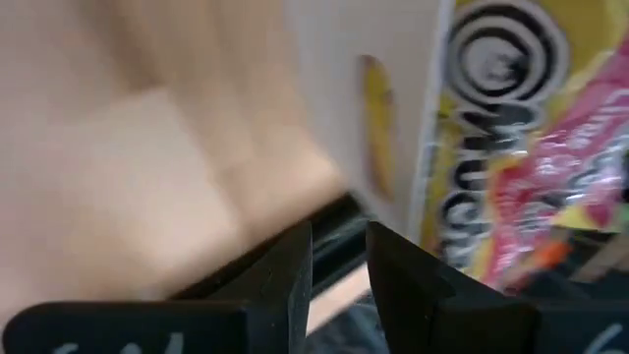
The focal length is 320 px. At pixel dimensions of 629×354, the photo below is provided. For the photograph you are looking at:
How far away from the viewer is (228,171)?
5.87 inches

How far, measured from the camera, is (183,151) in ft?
0.431

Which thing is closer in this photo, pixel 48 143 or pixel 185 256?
pixel 48 143

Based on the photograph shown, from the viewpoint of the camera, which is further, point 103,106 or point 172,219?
point 172,219

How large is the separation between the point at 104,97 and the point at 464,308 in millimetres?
119

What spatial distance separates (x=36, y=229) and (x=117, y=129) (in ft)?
0.158

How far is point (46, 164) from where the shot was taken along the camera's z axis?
0.106 m

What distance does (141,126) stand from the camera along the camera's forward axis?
0.383 feet

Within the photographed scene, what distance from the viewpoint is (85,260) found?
0.437 feet

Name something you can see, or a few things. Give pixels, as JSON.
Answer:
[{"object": "silvery-green-red packet", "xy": [532, 156]}]

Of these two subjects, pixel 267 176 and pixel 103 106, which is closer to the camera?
pixel 103 106

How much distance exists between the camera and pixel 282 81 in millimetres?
139

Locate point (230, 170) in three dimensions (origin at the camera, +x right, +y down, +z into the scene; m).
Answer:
(-0.039, -0.004, 0.149)

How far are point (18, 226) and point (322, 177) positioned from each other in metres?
0.136

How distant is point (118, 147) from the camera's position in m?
0.116

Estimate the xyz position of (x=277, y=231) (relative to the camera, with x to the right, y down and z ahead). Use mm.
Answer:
(-22, 32, 194)

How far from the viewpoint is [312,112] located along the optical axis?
0.153m

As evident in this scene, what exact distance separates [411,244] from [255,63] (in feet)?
0.299
